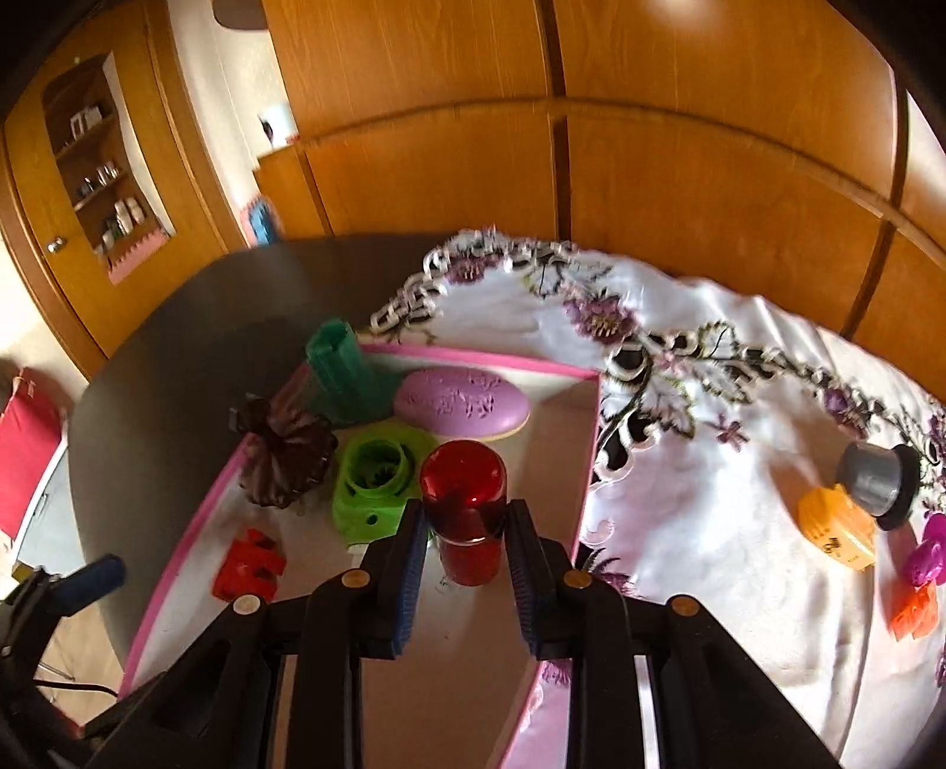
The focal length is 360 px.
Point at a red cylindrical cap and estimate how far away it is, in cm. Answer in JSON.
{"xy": [465, 503], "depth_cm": 10.4}
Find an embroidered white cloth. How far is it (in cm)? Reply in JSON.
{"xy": [680, 473], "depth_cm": 16.9}
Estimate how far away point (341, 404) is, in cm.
20.8
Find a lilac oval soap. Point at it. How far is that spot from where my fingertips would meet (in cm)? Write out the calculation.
Where the fingertips would meet: pixel (468, 513), depth ≈ 12.9 cm
Lilac oval soap: pixel (461, 405), depth ≈ 18.6 cm
Forward = object depth − fingertip depth = 18.6 − 12.9 = 5.7 cm
Right of the fingertips ≈ -0.3 cm
Down from the fingertips ≈ -4.0 cm
Distance = √(forward² + right² + down²) = √(5.7² + (-0.3)² + (-4.0)²) = 7.0 cm
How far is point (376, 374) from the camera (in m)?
0.222
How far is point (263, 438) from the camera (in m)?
0.166
